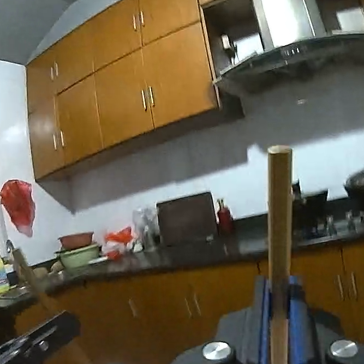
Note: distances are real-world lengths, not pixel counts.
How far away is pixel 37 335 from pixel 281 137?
1.900 m

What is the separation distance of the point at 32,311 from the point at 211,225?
1217mm

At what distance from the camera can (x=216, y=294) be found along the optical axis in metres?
1.540

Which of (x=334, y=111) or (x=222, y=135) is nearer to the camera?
(x=334, y=111)

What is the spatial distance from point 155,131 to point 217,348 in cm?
194.0

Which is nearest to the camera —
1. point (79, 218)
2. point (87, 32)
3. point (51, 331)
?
point (51, 331)

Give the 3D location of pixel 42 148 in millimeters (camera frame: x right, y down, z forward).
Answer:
(-1098, -261, 2437)

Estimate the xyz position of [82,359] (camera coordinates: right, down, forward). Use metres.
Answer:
(-0.661, 1.010, 1.749)

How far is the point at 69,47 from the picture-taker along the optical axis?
7.457 feet

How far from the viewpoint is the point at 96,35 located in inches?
84.07

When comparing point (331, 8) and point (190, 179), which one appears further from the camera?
point (190, 179)

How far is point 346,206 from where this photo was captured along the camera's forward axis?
1.692 metres

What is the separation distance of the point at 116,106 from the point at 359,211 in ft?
5.008

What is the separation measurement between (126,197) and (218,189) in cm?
74.7

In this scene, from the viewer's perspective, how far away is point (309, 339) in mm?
77

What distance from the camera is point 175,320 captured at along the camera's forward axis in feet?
5.472

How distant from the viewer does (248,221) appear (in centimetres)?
201.0

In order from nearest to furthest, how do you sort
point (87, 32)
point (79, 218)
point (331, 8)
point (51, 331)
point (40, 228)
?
point (51, 331) < point (331, 8) < point (87, 32) < point (40, 228) < point (79, 218)

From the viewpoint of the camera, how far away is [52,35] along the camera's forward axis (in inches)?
95.72

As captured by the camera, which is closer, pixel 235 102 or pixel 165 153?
pixel 235 102

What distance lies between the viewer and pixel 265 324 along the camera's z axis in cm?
8.8

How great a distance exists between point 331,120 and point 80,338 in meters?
1.973

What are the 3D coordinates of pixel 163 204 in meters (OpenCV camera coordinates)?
(-0.124, 0.148, 2.276)
